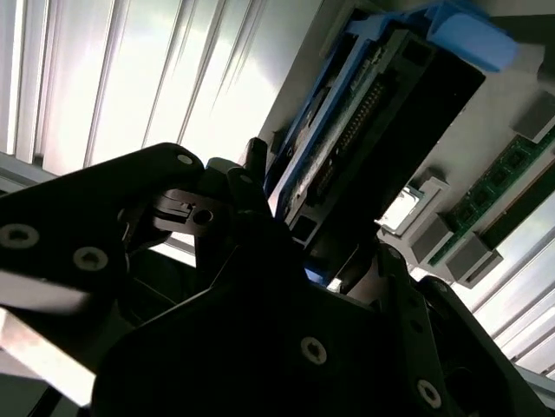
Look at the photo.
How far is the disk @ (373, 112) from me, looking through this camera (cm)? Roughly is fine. 9
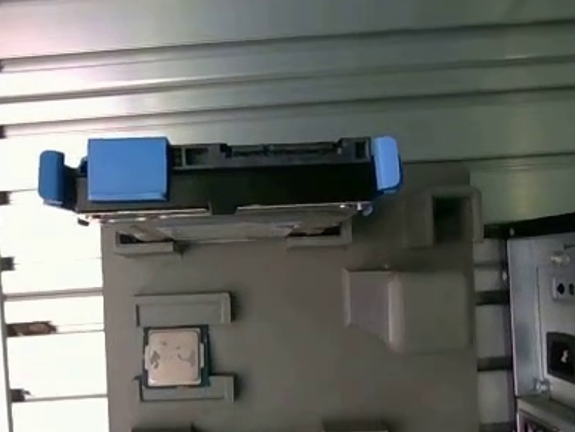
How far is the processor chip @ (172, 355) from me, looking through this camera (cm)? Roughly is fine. 32
